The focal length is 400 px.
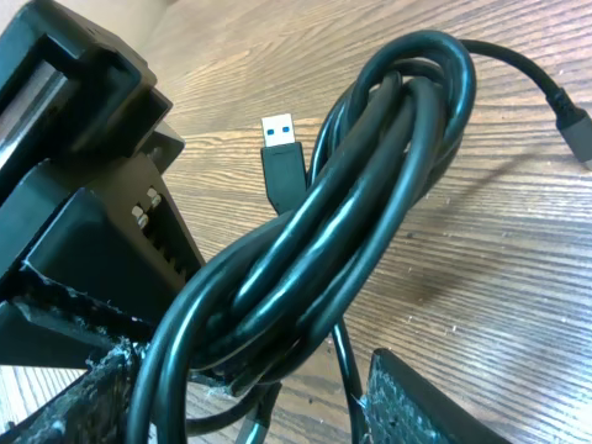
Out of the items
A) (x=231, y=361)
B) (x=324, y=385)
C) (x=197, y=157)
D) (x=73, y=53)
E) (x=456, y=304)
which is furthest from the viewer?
(x=197, y=157)

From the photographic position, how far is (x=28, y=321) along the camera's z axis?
0.292 ft

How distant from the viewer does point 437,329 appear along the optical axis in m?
0.20

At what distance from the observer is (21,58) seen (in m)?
0.07

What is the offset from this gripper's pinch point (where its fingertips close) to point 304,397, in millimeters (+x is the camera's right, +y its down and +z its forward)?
(12, 64, 131)

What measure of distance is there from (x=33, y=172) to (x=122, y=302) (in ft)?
0.12

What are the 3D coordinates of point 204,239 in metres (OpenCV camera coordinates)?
(-0.084, 0.016, 0.360)

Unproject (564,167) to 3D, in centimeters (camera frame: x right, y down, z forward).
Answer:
(12.6, -2.6, 19.9)

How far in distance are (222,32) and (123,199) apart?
0.56m

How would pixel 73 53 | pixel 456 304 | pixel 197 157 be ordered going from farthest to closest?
pixel 197 157, pixel 456 304, pixel 73 53

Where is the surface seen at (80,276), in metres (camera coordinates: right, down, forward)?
(-0.048, 0.012, 0.085)

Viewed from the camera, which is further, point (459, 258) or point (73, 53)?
point (459, 258)

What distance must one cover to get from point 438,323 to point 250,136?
0.26 meters

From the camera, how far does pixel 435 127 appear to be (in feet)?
0.31

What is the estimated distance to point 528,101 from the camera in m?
0.23

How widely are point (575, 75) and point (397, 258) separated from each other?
129 mm

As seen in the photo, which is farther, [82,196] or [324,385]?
[324,385]

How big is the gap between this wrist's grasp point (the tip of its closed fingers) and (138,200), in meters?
0.06

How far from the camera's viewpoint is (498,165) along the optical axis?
0.22 metres

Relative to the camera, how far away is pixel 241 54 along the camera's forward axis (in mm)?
496

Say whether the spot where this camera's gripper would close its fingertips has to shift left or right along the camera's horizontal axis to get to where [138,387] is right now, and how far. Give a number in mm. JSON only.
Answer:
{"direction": "left", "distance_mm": 22}

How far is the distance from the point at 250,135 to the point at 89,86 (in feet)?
1.01

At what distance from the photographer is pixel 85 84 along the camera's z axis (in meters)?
0.09

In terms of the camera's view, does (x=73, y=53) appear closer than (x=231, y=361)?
Yes

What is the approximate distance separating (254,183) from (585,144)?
231mm

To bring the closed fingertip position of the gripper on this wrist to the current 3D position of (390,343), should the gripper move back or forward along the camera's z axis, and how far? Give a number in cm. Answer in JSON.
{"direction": "forward", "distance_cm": 11.6}

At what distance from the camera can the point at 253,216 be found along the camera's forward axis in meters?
0.33
